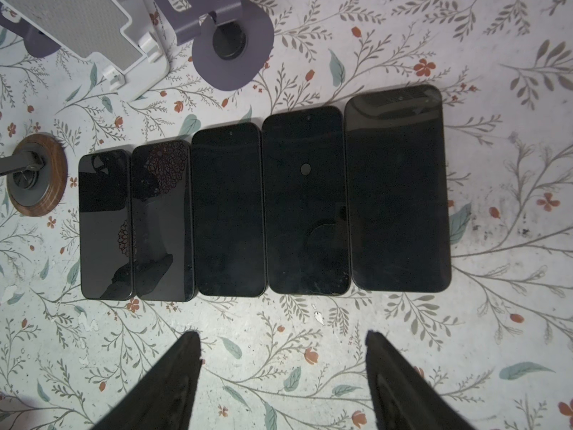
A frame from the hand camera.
tcp to the phone at (394, 120) along the approach axis, how far
A. 16 inches B. 5 inches C. 9 inches
Answer:
B
How far do I need to slide sideways to line up with the phone at (394, 120)?
A. 4 inches to the left B. 4 inches to the right
Answer:
B
